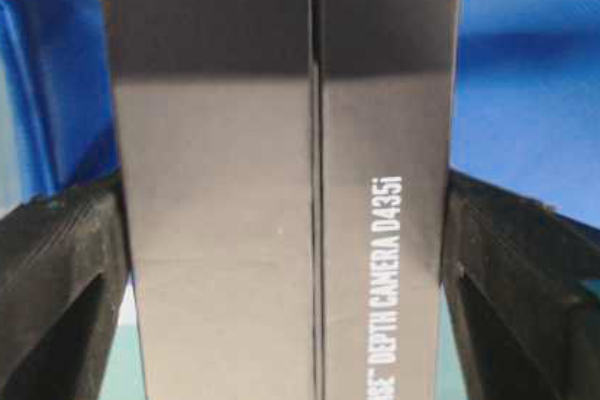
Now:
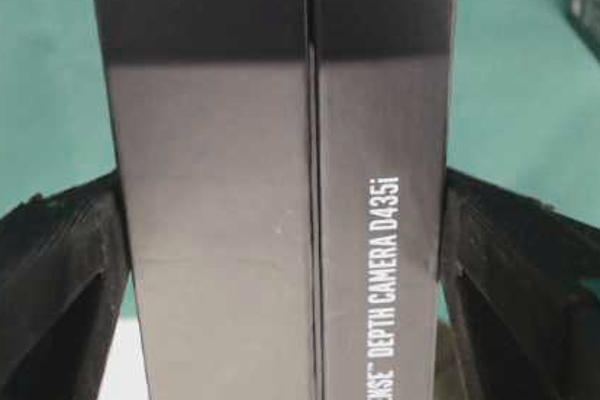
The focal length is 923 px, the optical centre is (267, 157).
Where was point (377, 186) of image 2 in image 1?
moved
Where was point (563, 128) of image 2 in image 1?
out of view
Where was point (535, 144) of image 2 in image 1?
out of view
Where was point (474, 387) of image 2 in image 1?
on the gripper
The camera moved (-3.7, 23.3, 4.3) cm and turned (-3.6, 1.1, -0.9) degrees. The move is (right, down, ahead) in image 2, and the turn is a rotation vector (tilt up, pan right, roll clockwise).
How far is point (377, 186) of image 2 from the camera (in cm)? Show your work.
In image 1: it moved, so can't triangulate
Depth by eye ~ 14.7 cm
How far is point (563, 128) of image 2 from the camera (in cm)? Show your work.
In image 1: out of view, so can't triangulate
Depth by eye ~ 38.8 cm
